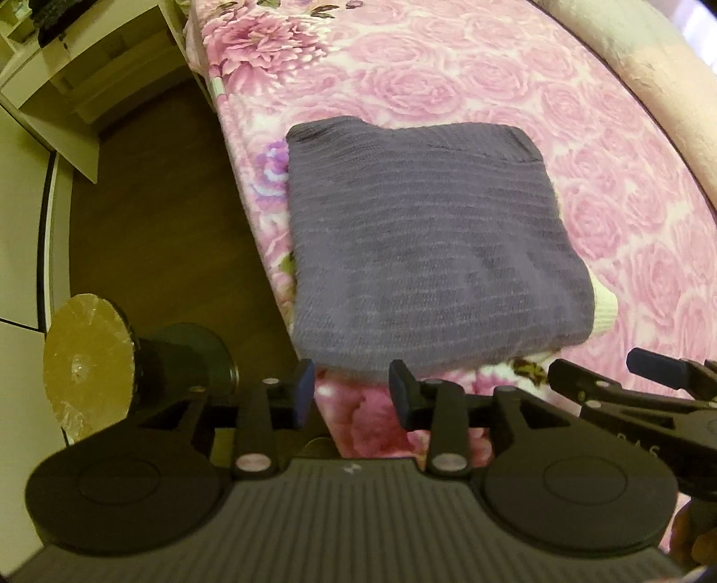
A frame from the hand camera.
**Question:** Work out which of the pink rose-patterned bed at x=493, y=76 and the brown floor at x=148, y=250 is closer to the camera. Return JSON.
**Answer:** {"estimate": "pink rose-patterned bed"}

**Question:** Work out which of the cream cuff at x=602, y=309 and the yellow disc at x=90, y=358 is closer to the camera. Return JSON.
**Answer:** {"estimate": "cream cuff"}

**Question:** Work out which of the spot at x=542, y=416 and the purple knitted sweater at x=426, y=242 is closer to the camera. Return JSON.
**Answer:** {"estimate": "spot at x=542, y=416"}

